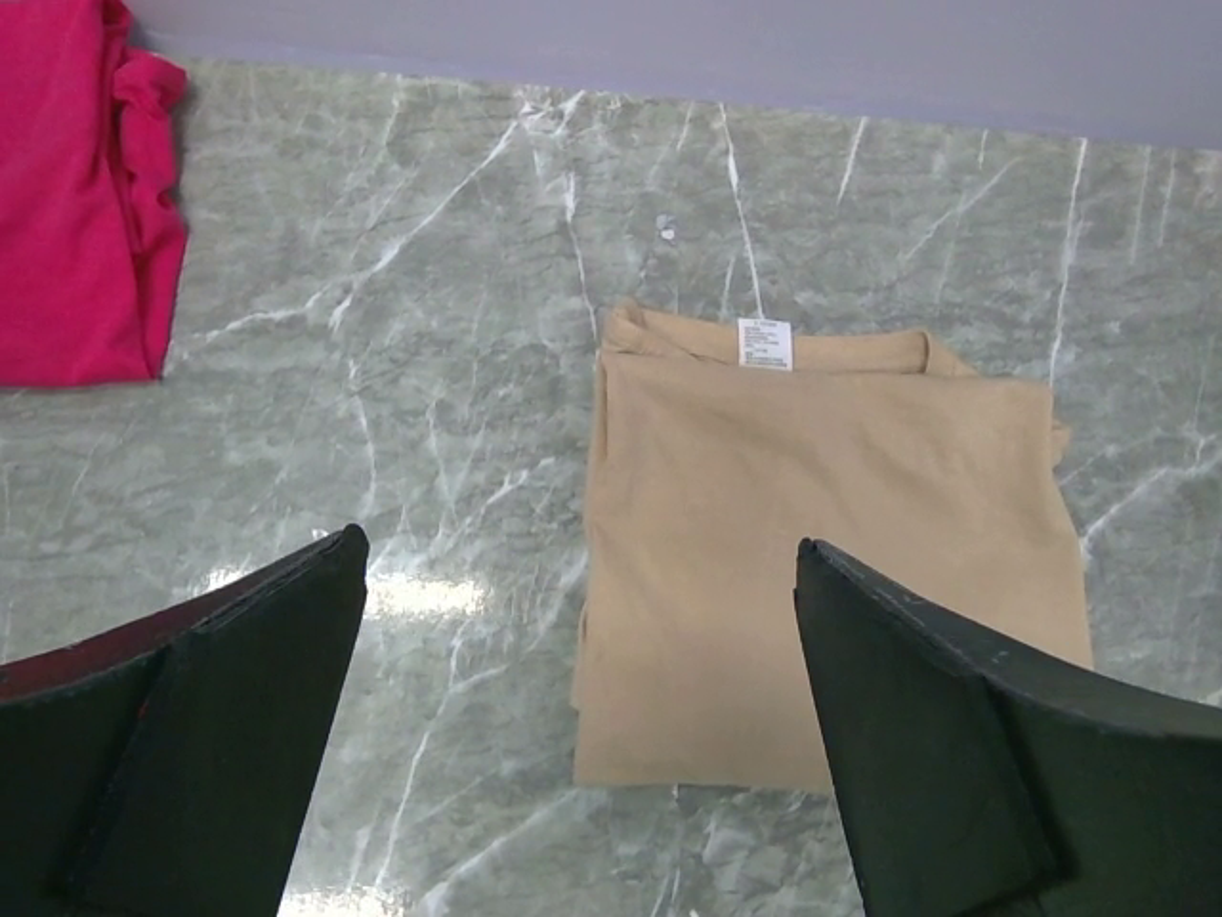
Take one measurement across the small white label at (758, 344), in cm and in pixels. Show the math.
Real span ≈ 2.9 cm
Edges: (739, 344), (791, 344)
Span in the image = 791 - 739 = 52 px
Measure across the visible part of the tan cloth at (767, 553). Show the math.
Real span ≈ 24.8 cm
Edges: (588, 542), (1082, 575)
Span in the image = sqrt((1082 - 588)^2 + (575 - 542)^2) = 495 px
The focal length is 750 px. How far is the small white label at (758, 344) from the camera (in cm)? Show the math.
Depth = focal length * real span / span in the image = 750 * 2.9 / 52 = 41.8 cm
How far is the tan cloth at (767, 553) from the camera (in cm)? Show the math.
Depth = focal length * real span / span in the image = 750 * 24.8 / 495 = 37.6 cm
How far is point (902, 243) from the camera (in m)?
0.447
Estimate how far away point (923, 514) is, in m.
0.382
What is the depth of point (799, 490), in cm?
37.8
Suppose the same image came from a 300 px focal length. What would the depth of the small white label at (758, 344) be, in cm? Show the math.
Depth = focal length * real span / span in the image = 300 * 2.9 / 52 = 16.7 cm
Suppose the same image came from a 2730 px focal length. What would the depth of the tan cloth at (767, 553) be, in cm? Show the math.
Depth = focal length * real span / span in the image = 2730 * 24.8 / 495 = 136.8 cm
